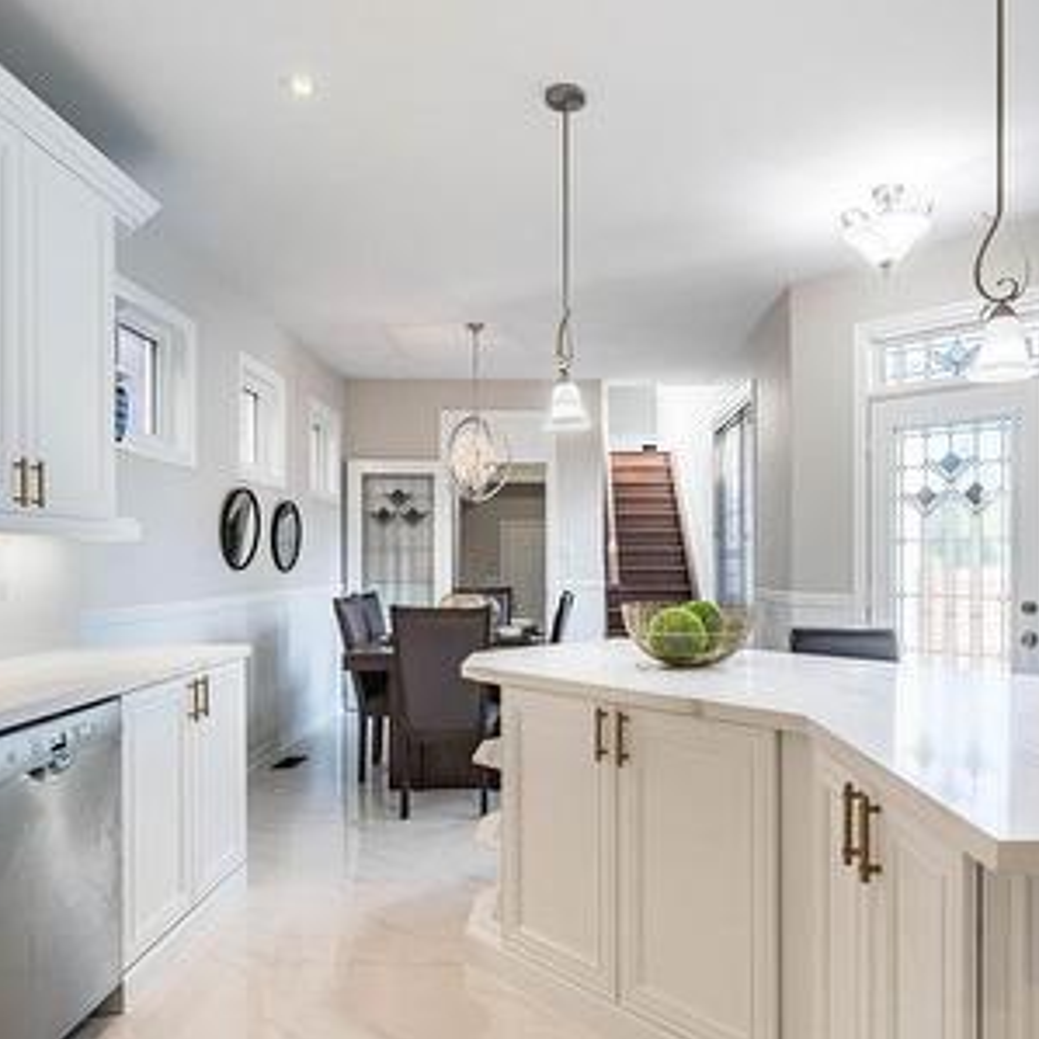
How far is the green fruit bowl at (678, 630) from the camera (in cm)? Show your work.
Opposite edges: (627, 633), (748, 631)
True size ~ 33.0 cm
Size in pixels = sqrt((748 - 627)**2 + (633 - 631)**2) = 121 px
Focal length ~ 890 px
Distance = focal length * true size / size in pixels = 890 * 33.0 / 121 = 242.7 cm
